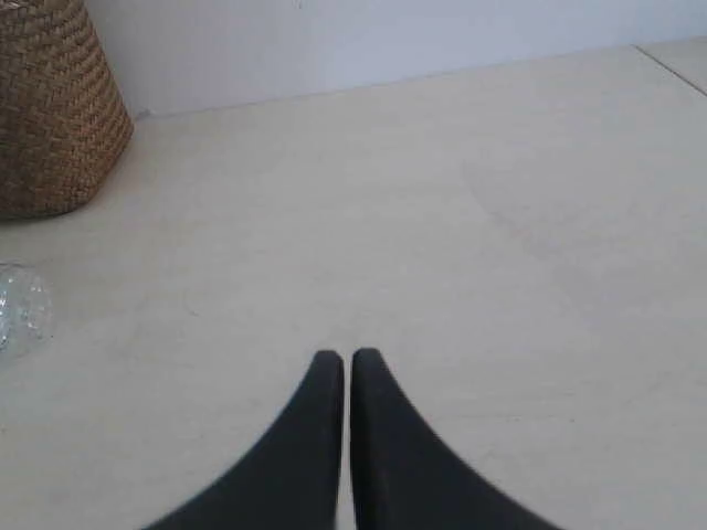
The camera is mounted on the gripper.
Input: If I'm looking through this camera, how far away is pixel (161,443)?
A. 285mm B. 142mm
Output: A
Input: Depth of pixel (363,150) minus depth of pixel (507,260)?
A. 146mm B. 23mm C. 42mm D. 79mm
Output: A
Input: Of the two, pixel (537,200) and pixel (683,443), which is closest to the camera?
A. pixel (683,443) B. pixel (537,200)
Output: A
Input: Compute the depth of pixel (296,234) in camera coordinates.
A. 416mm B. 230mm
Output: A
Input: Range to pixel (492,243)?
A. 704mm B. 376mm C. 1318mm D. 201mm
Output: B
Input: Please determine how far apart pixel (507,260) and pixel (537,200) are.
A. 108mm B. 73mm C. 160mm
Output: B
